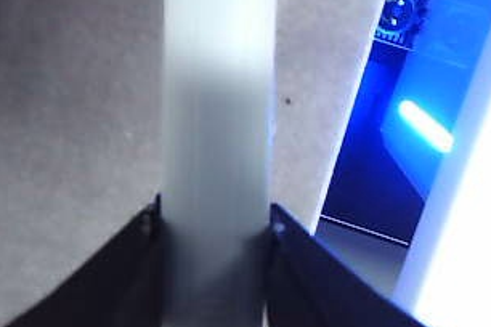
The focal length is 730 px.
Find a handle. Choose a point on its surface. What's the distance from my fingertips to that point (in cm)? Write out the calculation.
Where the fingertips would meet: pixel (212, 229), depth ≈ 13.3 cm
Handle: pixel (217, 18), depth ≈ 10.8 cm
Ahead = object depth − fingertip depth = 10.8 − 13.3 = -2.5 cm
Right of the fingertips ≈ 0.1 cm
Down from the fingertips ≈ -3.6 cm
Distance = √(ahead² + right² + down²) = √((-2.5)² + 0.1² + (-3.6)²) = 4.4 cm
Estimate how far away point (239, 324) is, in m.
0.115
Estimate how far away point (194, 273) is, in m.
0.114
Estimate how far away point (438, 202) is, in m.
0.259
